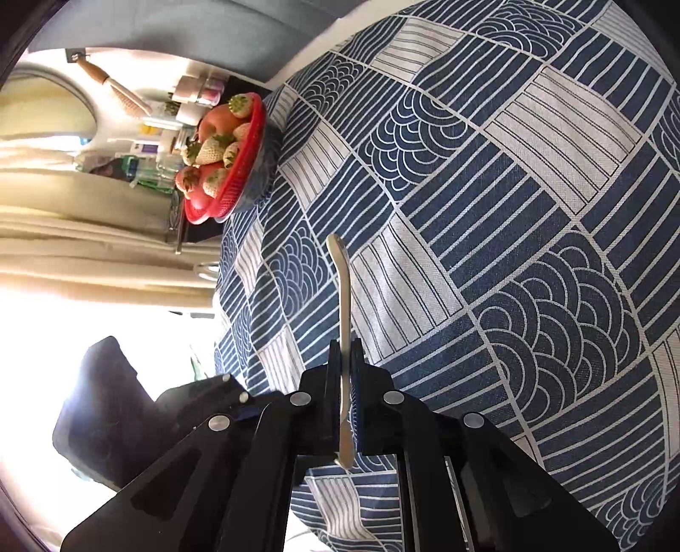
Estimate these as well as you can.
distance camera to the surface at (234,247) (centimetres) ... 37
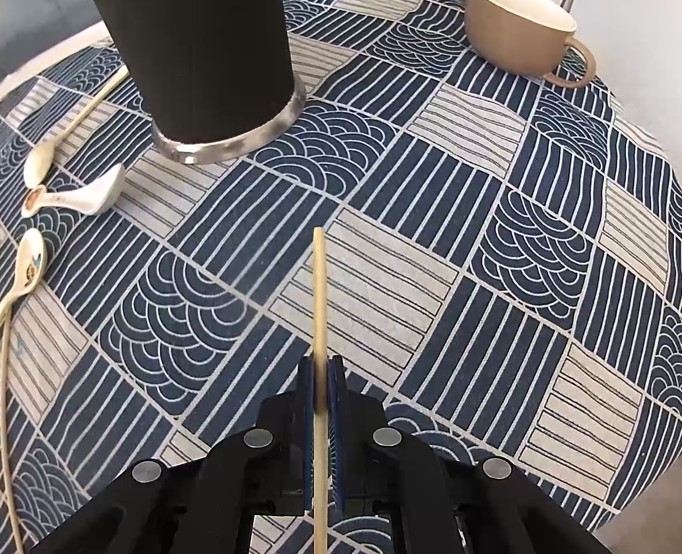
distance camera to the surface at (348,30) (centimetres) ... 28
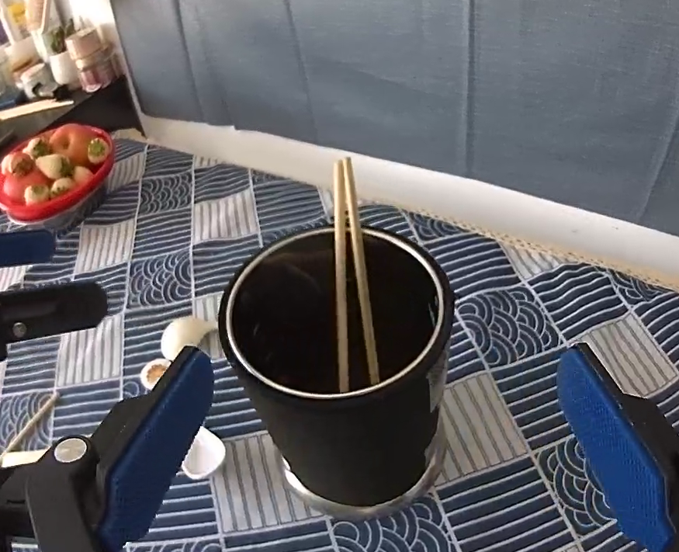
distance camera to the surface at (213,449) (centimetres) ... 32
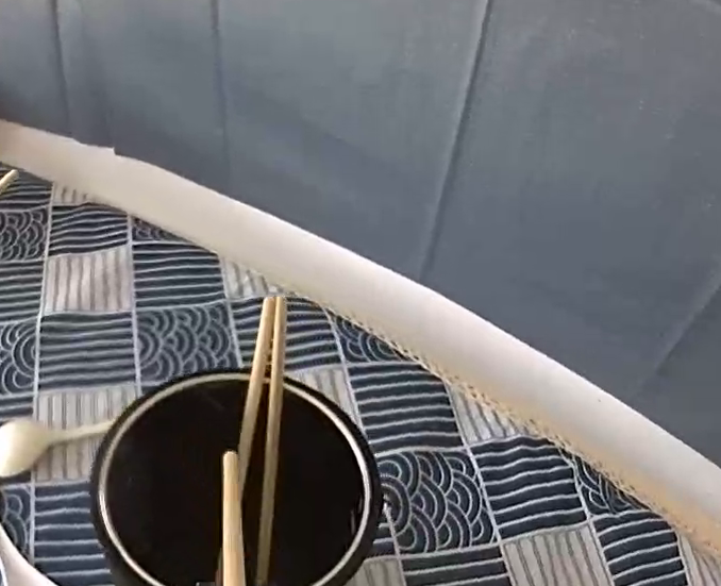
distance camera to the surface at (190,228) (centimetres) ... 60
